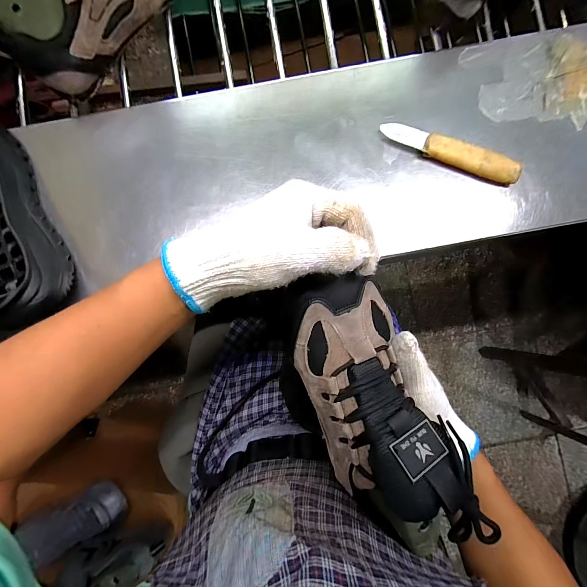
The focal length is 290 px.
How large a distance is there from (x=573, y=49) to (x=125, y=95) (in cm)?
56.3

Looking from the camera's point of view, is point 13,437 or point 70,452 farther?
point 70,452

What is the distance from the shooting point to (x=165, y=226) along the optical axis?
0.342 m

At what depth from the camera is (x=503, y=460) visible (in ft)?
3.276

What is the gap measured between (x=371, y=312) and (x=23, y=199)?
1.287 ft

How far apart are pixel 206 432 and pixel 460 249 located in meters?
1.026

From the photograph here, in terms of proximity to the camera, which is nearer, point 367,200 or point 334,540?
point 334,540

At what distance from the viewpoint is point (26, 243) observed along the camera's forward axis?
0.300 metres

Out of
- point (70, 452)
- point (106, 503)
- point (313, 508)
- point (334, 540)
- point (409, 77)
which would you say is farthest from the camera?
point (70, 452)

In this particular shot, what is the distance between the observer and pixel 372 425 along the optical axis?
0.220 metres

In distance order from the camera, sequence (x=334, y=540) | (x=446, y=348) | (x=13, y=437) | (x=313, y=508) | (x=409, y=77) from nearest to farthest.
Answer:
(x=13, y=437) → (x=334, y=540) → (x=313, y=508) → (x=409, y=77) → (x=446, y=348)

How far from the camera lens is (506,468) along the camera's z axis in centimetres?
99.9

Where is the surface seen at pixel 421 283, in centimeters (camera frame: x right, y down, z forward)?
(46.2, -3.4, 104.8)

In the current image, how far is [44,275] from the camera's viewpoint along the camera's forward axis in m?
0.301

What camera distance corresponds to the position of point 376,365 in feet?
0.786

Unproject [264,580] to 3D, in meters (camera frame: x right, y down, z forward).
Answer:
(-0.018, 0.183, 0.184)

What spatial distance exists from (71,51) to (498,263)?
1.229 metres

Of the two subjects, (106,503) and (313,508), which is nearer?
(313,508)

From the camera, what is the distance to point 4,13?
29.1cm

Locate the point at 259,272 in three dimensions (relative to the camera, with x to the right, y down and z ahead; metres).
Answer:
(-0.023, -0.014, 0.195)

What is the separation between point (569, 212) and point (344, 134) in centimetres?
27.3

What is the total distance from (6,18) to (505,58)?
54.2 centimetres

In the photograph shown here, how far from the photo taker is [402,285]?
104.3 cm
